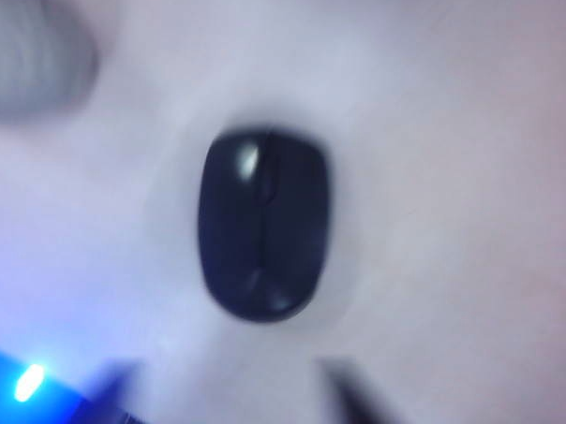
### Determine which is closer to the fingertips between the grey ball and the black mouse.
black mouse

